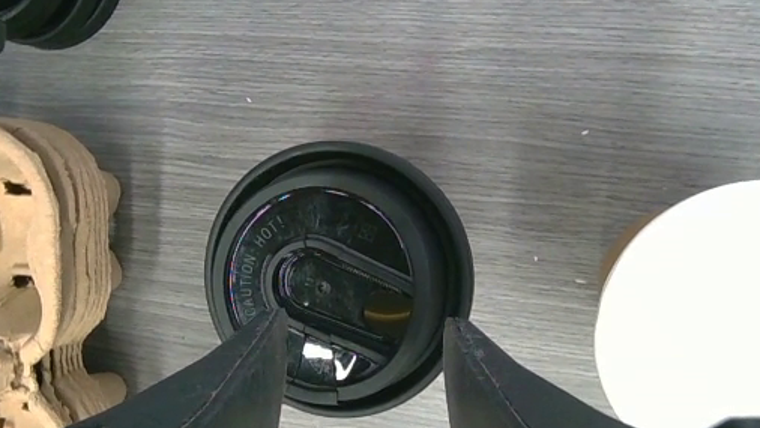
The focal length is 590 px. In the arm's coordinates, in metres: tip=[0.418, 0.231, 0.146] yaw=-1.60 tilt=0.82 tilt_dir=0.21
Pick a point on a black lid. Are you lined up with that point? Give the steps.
Black lid: pixel (335, 235)
Spot straight below the gripper: (383, 315)
Offset right in the image ≈ -0.015 m
Offset up in the image ≈ 0.024 m
Image right, in the arm's axes = (cos(yaw), sin(yaw)) = (cos(-1.60), sin(-1.60)) = (-0.029, -1.000)
Image up, in the arm's axes = (-sin(yaw), cos(yaw)) = (1.000, -0.029)
Move = offset right × image right + offset up × image up = -0.015 × (-0.029, -1.000) + 0.024 × (1.000, -0.029) = (0.024, 0.014) m
Goal = tip + move = (0.418, 0.231) + (0.024, 0.014) = (0.442, 0.245) m
Length of the move = √(0.024² + 0.014²) = 0.028 m
Lined up (within 0.02 m)? 0.028 ≥ 0.02, so no
